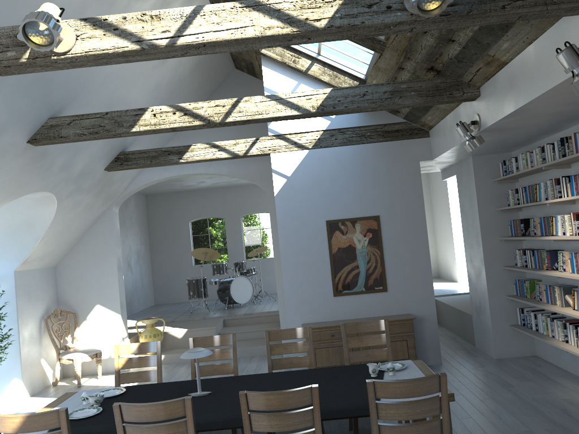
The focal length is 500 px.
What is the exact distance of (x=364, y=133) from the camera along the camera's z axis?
22.8 ft

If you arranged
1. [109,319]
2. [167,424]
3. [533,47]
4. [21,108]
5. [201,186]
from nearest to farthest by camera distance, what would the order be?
[167,424] < [533,47] < [21,108] < [109,319] < [201,186]

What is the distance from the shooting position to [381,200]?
689 cm

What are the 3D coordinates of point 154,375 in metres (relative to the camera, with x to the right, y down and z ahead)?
(-1.31, 1.54, 4.86)

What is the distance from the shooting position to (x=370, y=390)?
114 inches

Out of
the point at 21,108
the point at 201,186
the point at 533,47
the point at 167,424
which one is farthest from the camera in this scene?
the point at 201,186

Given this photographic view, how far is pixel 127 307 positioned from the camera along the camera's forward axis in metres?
11.3

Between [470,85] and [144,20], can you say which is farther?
[470,85]

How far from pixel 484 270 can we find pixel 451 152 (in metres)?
1.73

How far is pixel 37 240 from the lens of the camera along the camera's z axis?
7004 mm

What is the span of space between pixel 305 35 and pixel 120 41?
3.68 feet

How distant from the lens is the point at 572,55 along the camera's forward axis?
302cm

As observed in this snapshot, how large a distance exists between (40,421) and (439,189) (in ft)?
35.9

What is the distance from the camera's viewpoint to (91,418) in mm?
3549

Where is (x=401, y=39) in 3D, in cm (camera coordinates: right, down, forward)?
(105, -167, 471)

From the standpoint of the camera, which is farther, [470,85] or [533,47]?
[470,85]

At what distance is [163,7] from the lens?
17.3 feet

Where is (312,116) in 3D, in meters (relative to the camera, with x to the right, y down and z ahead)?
(0.23, -1.02, 5.12)

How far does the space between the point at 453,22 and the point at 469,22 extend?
0.37ft

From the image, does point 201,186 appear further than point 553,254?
Yes

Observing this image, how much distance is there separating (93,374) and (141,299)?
14.0 feet

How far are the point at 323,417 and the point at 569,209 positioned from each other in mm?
3915

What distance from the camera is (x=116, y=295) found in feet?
26.9
